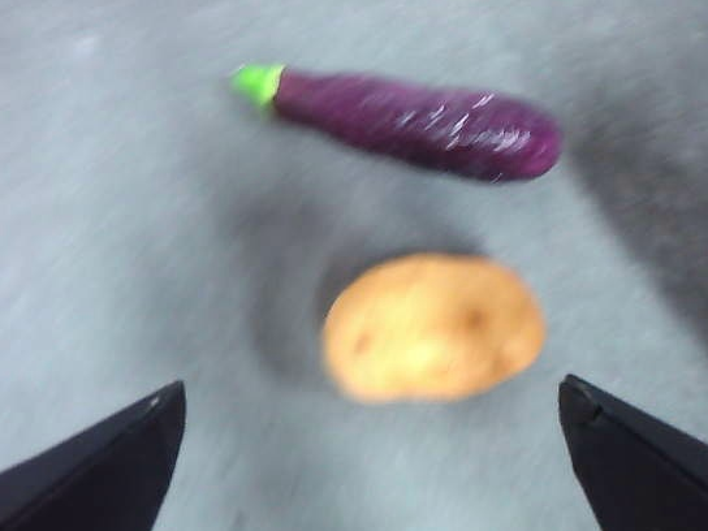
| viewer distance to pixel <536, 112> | 29 cm |
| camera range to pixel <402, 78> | 34 cm |
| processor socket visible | no |
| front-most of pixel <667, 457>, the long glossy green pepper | no long glossy green pepper in this image |
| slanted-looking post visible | no |
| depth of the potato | 24 cm |
